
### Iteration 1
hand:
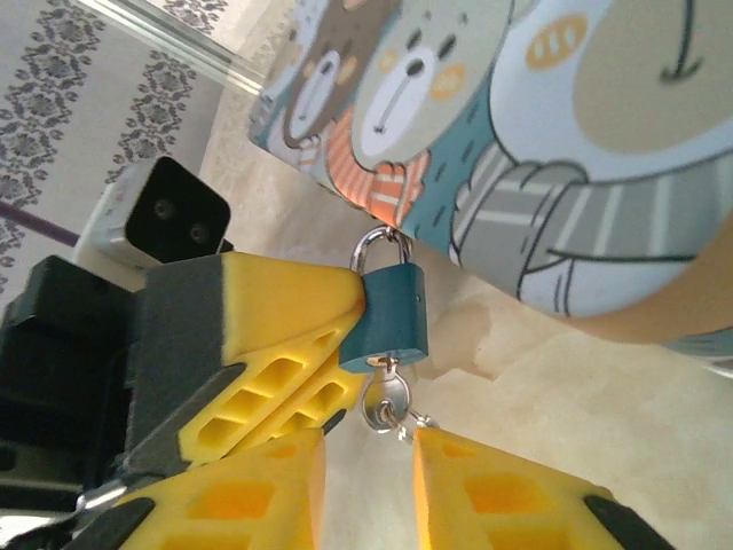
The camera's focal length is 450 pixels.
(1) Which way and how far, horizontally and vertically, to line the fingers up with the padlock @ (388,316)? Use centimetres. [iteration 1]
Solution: right by 0.5, then up by 1.4

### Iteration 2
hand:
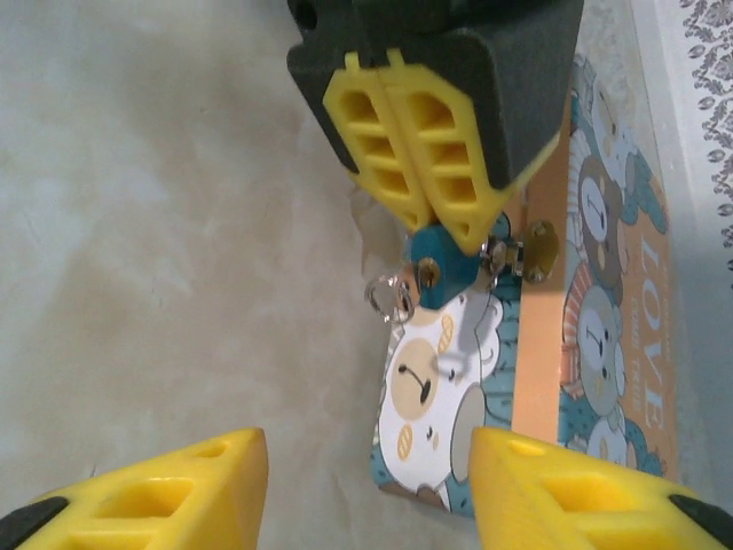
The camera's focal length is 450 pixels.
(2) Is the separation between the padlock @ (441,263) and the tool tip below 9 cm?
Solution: Yes.
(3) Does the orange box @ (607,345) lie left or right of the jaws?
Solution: right
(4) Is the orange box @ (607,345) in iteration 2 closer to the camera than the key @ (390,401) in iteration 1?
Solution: No.

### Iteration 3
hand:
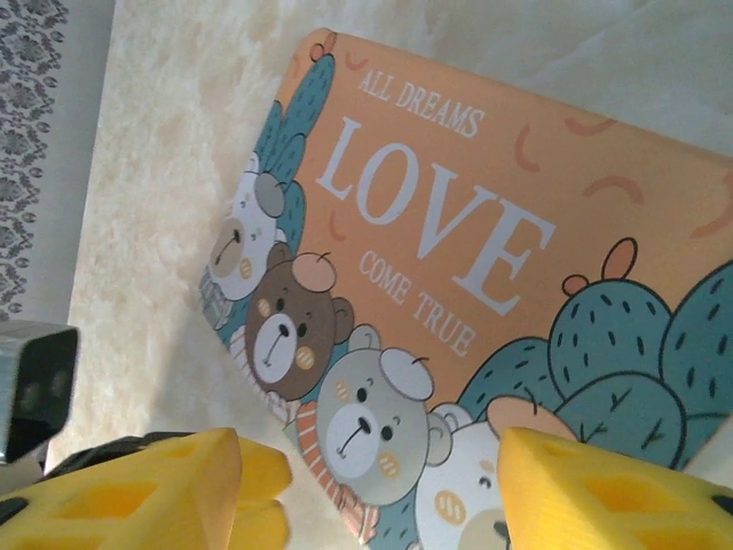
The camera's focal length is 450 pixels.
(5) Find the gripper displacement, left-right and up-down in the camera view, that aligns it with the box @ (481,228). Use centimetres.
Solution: right by 2.9, then up by 3.4

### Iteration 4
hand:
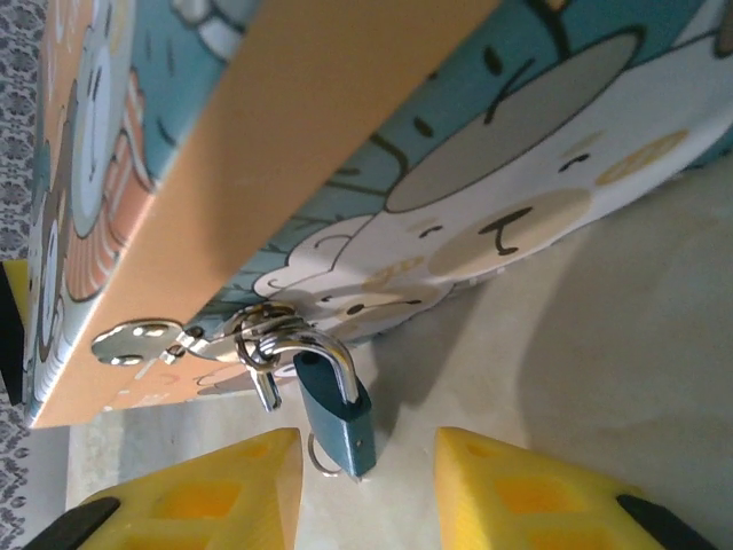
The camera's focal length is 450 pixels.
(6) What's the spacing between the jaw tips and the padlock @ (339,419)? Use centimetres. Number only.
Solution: 1.0

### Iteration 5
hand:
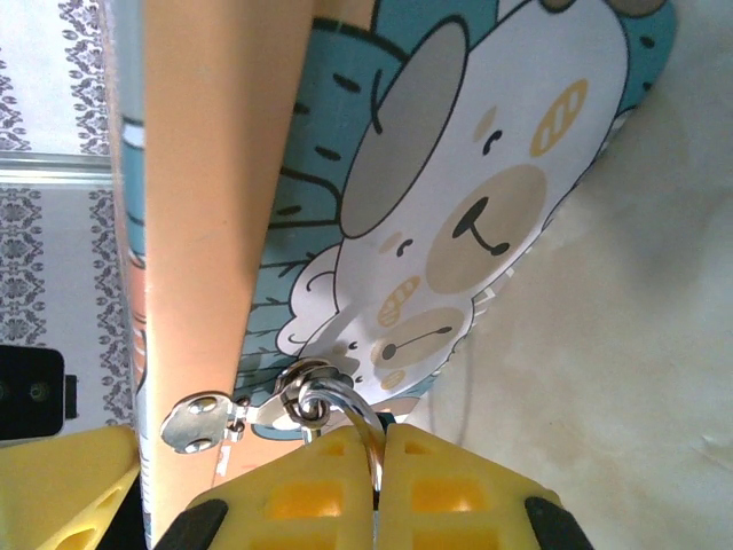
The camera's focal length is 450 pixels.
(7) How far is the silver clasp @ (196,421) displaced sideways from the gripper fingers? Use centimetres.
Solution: left by 2.9

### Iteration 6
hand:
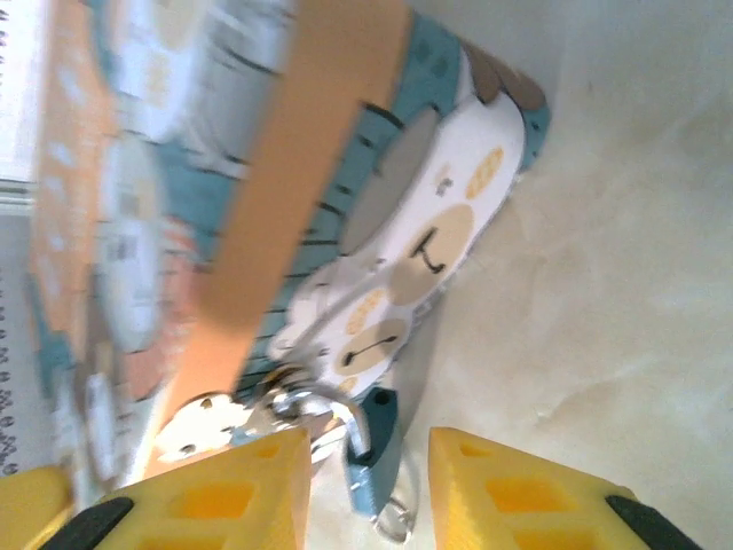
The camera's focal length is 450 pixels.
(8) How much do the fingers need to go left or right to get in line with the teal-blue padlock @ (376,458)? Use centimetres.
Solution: right by 0.2
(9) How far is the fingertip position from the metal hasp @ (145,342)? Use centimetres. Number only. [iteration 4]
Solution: 4.9
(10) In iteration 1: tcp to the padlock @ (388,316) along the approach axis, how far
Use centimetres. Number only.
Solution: 3.1
